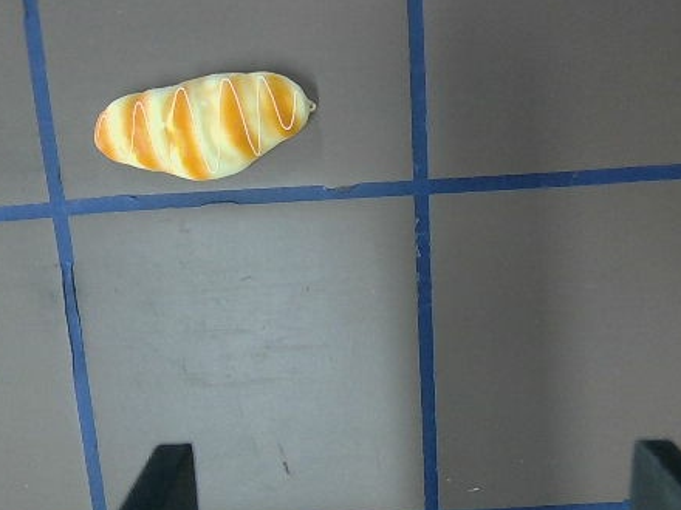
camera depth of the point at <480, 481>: 0.511 meters.
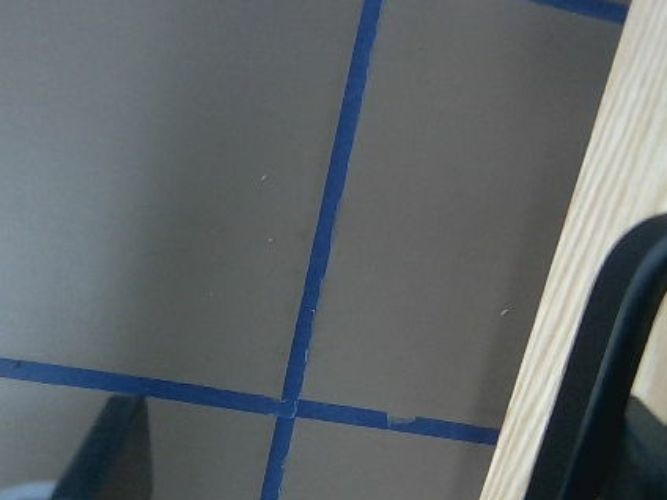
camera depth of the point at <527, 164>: 0.389 meters.
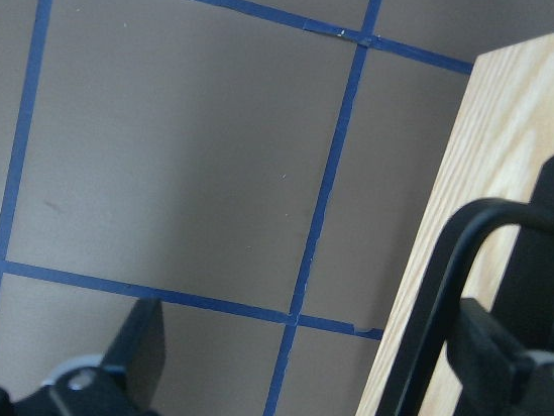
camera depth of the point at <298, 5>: 0.363 meters.
